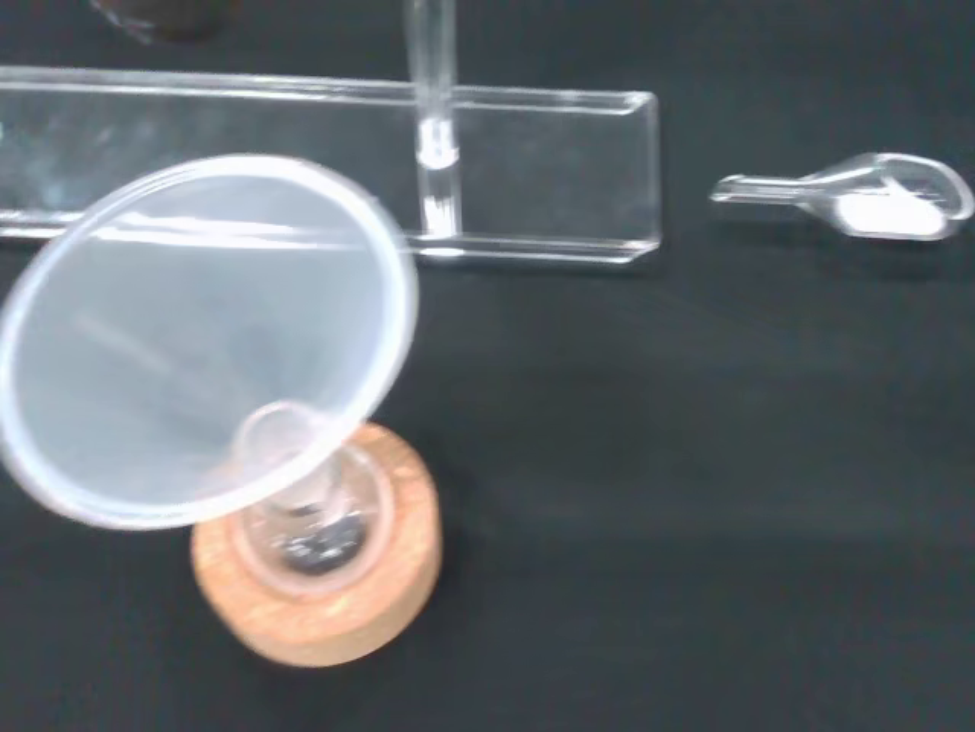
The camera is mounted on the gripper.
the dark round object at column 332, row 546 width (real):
1.4 centimeters
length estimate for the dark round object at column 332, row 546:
2.7 centimeters
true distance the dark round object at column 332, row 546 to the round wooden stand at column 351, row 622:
2.5 centimeters
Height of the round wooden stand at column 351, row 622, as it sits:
2.4 centimeters
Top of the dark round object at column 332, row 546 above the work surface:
3.0 centimeters
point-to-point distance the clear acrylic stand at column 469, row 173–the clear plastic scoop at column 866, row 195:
17.4 centimeters
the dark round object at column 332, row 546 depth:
30.8 centimeters
